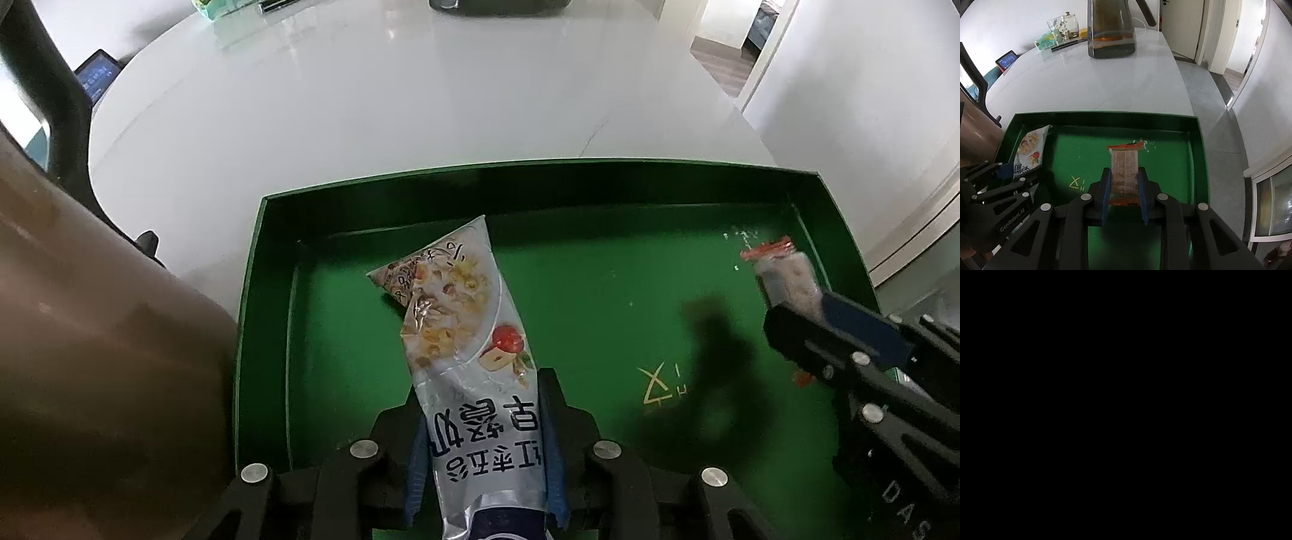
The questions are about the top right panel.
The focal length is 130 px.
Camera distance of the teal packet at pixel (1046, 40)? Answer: Along the camera's viewing axis, the teal packet at pixel (1046, 40) is 42.5cm out.
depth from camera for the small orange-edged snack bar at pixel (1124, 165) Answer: The camera sees the small orange-edged snack bar at pixel (1124, 165) at a depth of 11.8cm.
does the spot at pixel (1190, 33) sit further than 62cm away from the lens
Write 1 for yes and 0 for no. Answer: 1
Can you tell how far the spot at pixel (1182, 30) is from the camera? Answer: The distance from the camera to the spot at pixel (1182, 30) is 145.5cm.
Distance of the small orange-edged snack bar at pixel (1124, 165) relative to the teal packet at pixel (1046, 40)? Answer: The estimated distance from the small orange-edged snack bar at pixel (1124, 165) to the teal packet at pixel (1046, 40) is 66.4cm.
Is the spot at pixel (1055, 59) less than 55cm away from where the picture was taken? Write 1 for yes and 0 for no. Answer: 1
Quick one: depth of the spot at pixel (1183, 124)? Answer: Relative to the camera, the spot at pixel (1183, 124) sits at a depth of 16.5cm.
